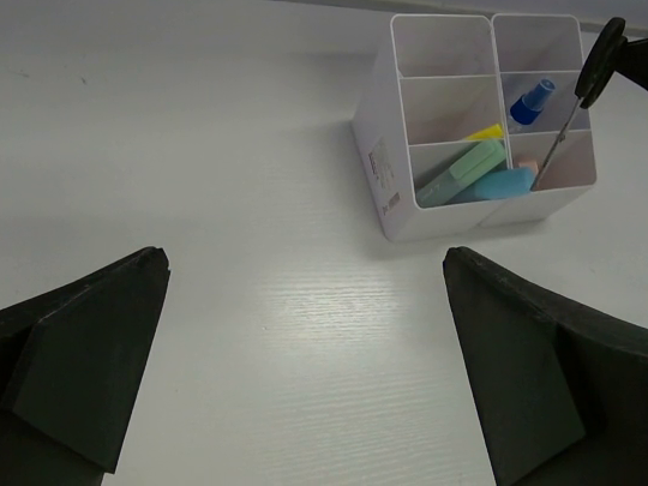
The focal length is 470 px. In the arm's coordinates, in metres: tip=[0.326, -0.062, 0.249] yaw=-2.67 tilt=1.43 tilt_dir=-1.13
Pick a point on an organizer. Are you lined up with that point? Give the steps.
Organizer: pixel (419, 125)
Where the gripper would land, going straight down: (249, 387)
Offset right in the picture ≈ 0.136 m
Offset up in the picture ≈ 0.227 m
Picture right, in the arm's axes = (cos(yaw), sin(yaw)) = (cos(-2.67), sin(-2.67)) = (-0.891, -0.454)
Picture up, in the arm's axes = (-sin(yaw), cos(yaw)) = (0.454, -0.891)
Move = offset right × picture right + offset up × picture up = 0.136 × (-0.891, -0.454) + 0.227 × (0.454, -0.891) = (-0.018, -0.264) m
Goal = tip + move = (0.326, -0.062) + (-0.018, -0.264) = (0.308, -0.326) m
Length of the move = √((-0.018)² + (-0.264)²) = 0.265 m
Lined up (within 0.02 m)? 0.265 ≥ 0.02, so no
